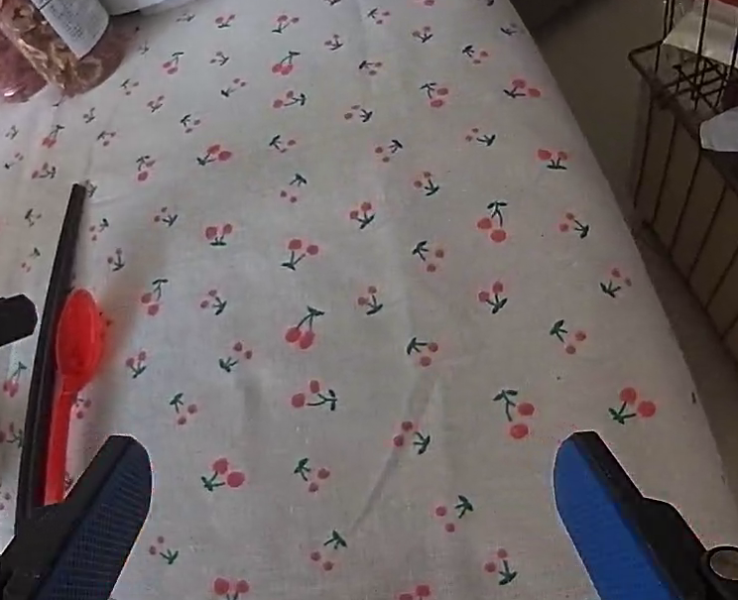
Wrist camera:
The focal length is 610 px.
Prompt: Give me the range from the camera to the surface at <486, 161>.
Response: 24.8 cm

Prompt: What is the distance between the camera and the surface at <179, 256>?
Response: 26.7 cm

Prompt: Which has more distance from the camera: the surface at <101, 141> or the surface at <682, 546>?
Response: the surface at <101, 141>

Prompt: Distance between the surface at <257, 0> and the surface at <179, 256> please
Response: 17.5 cm

